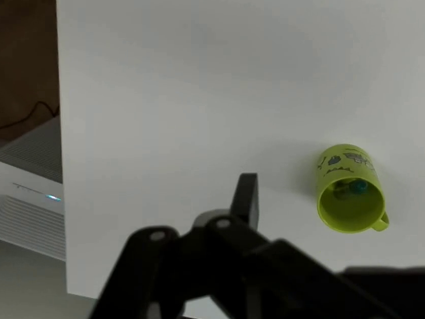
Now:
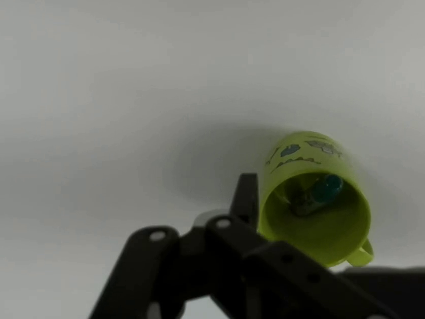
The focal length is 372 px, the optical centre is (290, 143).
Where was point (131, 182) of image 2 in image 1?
[230, 179]
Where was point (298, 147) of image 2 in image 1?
[339, 159]
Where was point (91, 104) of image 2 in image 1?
[205, 132]
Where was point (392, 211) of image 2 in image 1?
[403, 193]
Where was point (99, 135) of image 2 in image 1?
[209, 151]
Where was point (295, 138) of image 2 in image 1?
[336, 149]
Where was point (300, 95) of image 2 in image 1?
[339, 122]
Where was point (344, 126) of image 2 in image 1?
[368, 140]
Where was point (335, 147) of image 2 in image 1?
[363, 156]
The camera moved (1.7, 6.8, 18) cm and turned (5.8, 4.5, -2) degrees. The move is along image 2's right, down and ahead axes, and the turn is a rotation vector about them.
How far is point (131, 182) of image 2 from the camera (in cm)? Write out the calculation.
Match in image 1: (230, 179)
Lens distortion: small
Without the rotation = (230, 179) rotated by (-5.8, -4.5, 2) degrees = (196, 216)
Parallax in x = 196 - 131 = 65 px
Pixels from centre = 196 - 290 = -94 px
Depth = (focal length * move right - pixels from centre * move ahead) / parallax = (372 * 1.7 - (-94) * 18) / 65 = (632.4 - (-1692)) / 65 = 2324.4 / 65 = 35.8 cm
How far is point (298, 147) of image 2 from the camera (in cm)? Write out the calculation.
Match in image 1: (339, 159)
Lens distortion: small
Without the rotation = (339, 159) rotated by (-5.8, -4.5, 2) degrees = (309, 198)
Parallax in y = 198 - 147 = 51 px
Pixels from centre = 198 - 143 = 55 px
Depth = (focal length * move down - pixels from centre * move ahead) / parallax = (372 * 6.8 - 55 * 18) / 51 = (2529.6 - 990) / 51 = 1539.6 / 51 = 30.2 cm
